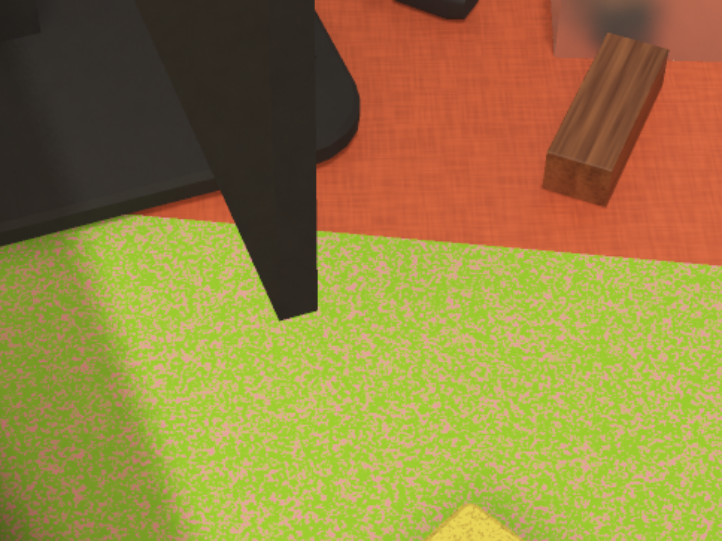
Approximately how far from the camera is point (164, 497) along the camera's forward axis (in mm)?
494

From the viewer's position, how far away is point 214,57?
34.9cm

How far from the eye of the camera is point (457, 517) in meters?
0.453

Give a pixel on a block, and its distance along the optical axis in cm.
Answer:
(604, 119), 57.1 cm

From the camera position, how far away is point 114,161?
56.5 cm

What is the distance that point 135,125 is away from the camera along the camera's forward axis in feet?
1.890

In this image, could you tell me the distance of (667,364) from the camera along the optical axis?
52.7 centimetres
